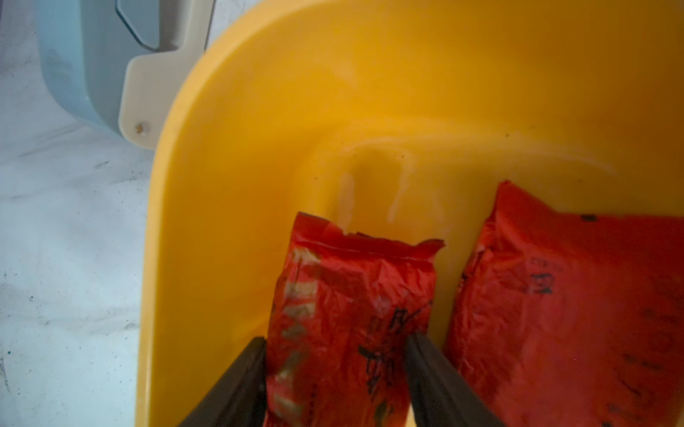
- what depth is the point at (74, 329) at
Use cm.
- That's 18.6 centimetres.
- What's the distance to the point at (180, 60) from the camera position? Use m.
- I'd say 0.125 metres.
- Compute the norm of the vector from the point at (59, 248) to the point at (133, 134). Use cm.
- Close to 15.3 centimetres.
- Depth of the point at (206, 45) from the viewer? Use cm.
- 13.7 centimetres.
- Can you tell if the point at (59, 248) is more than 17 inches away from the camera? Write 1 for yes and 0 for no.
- 0
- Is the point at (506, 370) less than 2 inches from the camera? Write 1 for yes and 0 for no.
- 0
